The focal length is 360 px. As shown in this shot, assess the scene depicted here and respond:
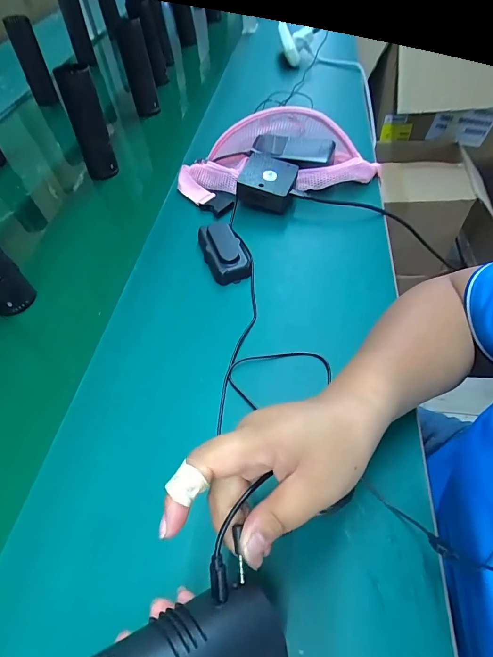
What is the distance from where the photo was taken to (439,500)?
1.099 ft

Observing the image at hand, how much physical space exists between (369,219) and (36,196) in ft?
4.90

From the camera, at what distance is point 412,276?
1.10m

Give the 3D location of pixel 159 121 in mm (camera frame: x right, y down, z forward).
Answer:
(-200, -472, 828)

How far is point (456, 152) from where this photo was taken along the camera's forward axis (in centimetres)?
100.2

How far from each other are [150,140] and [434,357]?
2.654 ft

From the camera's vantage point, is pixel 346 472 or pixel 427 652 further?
pixel 427 652

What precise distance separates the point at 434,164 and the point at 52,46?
107.9cm

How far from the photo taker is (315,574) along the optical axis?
0.28 m

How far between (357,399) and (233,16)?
1.54m

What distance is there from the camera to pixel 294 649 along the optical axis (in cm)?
25.0

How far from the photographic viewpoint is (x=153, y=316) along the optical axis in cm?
48.1

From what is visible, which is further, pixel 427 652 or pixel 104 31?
pixel 104 31

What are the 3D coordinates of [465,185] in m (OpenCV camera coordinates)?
(0.518, -0.338, 0.856)

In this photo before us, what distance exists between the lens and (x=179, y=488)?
0.19 metres

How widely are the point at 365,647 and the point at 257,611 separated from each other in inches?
4.92

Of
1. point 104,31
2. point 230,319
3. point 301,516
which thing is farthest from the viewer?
point 104,31

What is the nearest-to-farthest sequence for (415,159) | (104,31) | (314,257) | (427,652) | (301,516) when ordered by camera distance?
(301,516) → (427,652) → (314,257) → (415,159) → (104,31)

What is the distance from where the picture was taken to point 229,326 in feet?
1.57

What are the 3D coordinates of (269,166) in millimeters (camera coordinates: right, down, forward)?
(35, -245, 547)

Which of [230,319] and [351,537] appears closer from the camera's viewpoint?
[351,537]

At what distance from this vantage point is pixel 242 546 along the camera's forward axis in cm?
19.7

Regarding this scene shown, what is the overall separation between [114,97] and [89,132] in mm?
863
